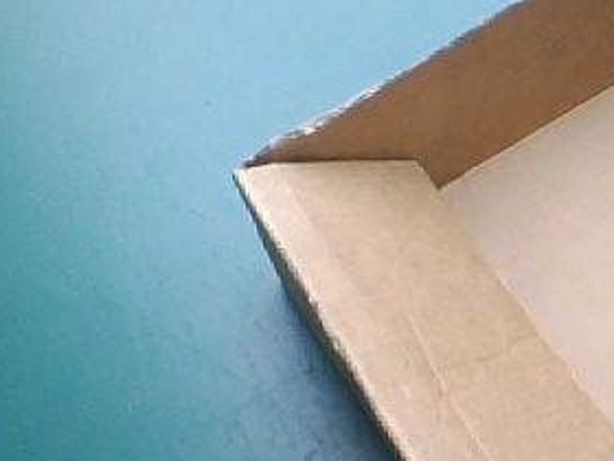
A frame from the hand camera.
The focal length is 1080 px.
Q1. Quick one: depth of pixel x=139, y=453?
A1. 457 mm.

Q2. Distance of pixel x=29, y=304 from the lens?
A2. 492 mm.

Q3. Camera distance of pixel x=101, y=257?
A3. 498 mm.

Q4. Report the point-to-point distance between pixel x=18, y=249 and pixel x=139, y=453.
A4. 114 mm.

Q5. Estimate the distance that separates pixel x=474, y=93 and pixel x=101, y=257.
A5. 187 mm.

